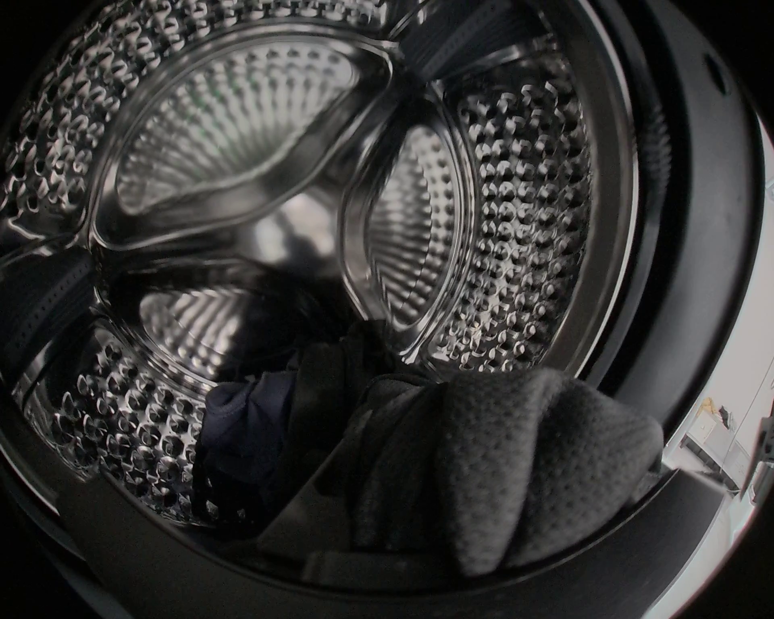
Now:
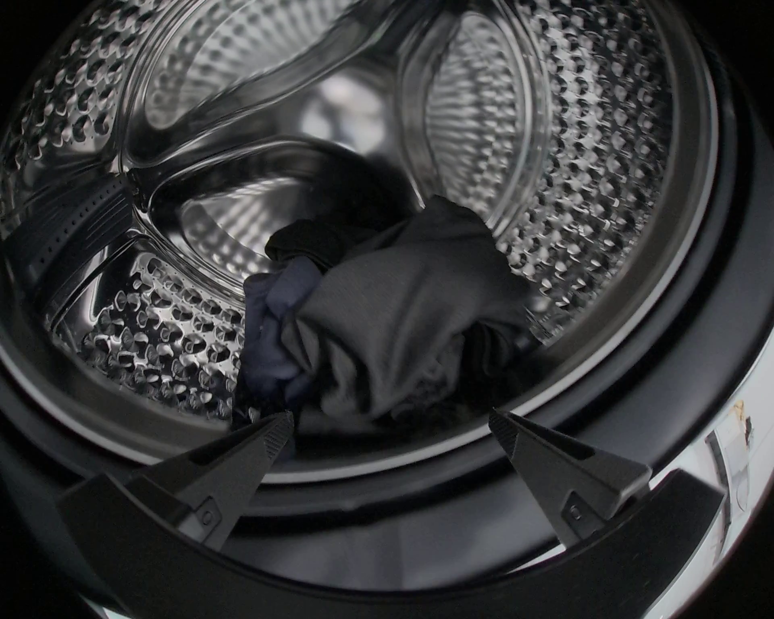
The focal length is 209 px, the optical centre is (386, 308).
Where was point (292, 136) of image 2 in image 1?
[249, 258]
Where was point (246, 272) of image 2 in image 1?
[198, 365]
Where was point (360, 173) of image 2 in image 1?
[305, 291]
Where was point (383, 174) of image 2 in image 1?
[325, 290]
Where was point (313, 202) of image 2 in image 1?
[264, 311]
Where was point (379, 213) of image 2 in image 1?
[322, 325]
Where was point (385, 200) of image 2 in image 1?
[328, 314]
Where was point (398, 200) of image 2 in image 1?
[339, 313]
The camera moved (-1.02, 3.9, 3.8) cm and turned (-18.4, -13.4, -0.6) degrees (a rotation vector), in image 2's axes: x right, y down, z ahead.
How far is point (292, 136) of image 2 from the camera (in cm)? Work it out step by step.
In image 1: (249, 258)
Lens distortion: too large to triangulate
Estimated depth: about 14.3 cm
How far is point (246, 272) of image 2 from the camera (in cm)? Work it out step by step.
In image 1: (198, 365)
Lens distortion: too large to triangulate
Estimated depth: about 23.2 cm
